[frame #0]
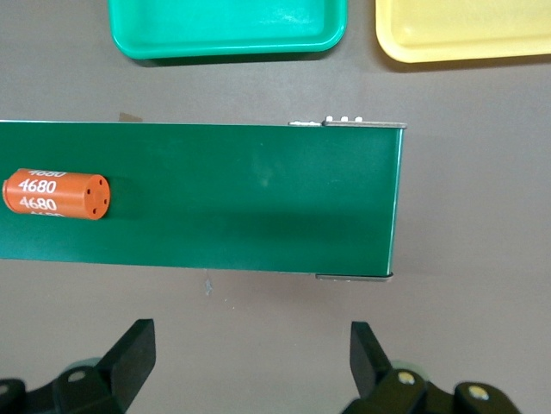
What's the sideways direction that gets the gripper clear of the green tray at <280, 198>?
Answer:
left
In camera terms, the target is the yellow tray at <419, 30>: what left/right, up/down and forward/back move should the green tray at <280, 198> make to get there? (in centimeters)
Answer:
right by 15.2; up by 18.3; forward by 2.4
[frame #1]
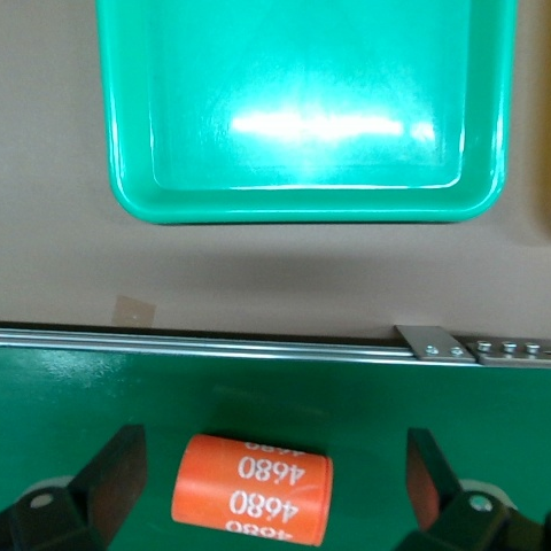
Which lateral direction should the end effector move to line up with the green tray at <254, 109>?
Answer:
left
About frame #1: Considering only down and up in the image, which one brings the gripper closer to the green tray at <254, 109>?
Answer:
up
